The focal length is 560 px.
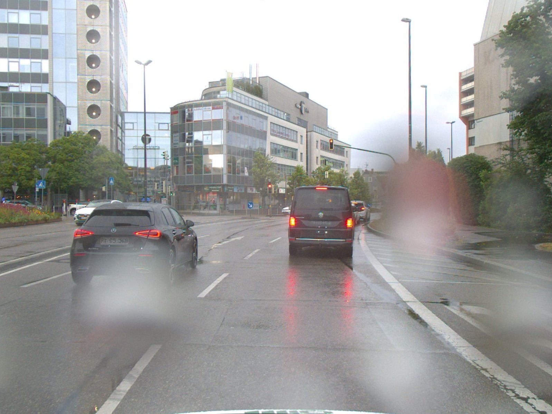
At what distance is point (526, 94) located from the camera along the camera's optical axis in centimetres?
2322

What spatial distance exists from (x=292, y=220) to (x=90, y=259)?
24.8ft

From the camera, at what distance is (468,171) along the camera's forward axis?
108 feet

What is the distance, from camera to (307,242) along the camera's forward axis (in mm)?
15440

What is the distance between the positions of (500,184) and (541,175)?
12.0 feet

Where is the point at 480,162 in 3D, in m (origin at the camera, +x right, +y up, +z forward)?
(11.99, 2.50, 32.98)

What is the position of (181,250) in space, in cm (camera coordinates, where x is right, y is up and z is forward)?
(-156, -70, 920)

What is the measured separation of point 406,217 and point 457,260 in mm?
8479

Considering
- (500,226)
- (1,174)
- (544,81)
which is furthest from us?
(1,174)

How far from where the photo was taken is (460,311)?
8146 mm

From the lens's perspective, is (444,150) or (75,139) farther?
(75,139)

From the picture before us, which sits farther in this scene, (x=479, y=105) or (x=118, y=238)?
(x=479, y=105)

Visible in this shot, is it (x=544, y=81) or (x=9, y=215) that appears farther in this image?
(x=9, y=215)

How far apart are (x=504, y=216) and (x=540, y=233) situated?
17.9 ft

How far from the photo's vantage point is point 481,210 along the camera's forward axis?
102 feet

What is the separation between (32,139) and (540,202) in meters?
69.0

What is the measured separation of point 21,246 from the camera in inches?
676

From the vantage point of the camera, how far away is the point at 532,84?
25.7 meters

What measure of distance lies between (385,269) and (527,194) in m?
15.6

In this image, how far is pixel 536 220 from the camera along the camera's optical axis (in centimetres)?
2541

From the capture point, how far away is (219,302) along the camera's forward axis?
8.29 m

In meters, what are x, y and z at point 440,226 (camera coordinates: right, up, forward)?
(5.97, -0.68, 20.50)

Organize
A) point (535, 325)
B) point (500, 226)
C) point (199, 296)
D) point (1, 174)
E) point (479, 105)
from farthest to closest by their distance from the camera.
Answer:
point (1, 174) > point (479, 105) > point (500, 226) > point (199, 296) > point (535, 325)
